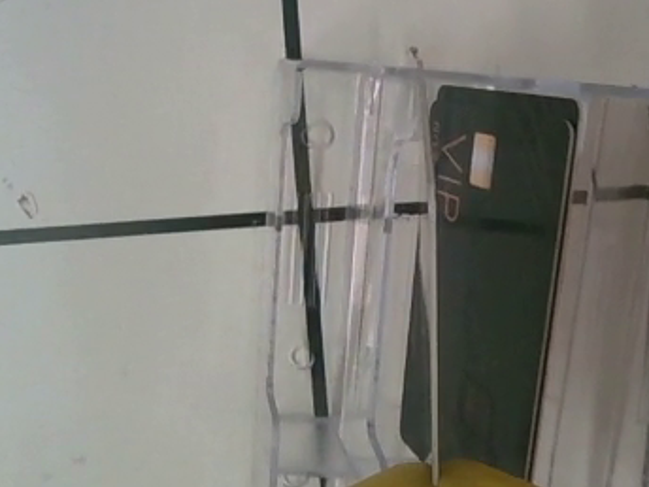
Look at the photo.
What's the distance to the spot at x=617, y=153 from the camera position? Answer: 20.0 cm or so.
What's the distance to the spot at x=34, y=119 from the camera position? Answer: 19.5 cm or so.
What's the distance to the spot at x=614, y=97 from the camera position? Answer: 19.7 cm or so.
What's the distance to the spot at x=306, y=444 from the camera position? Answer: 21.7 cm or so.
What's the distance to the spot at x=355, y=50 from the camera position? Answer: 19.3 cm or so.
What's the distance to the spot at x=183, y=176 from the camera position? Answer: 19.9 cm or so.
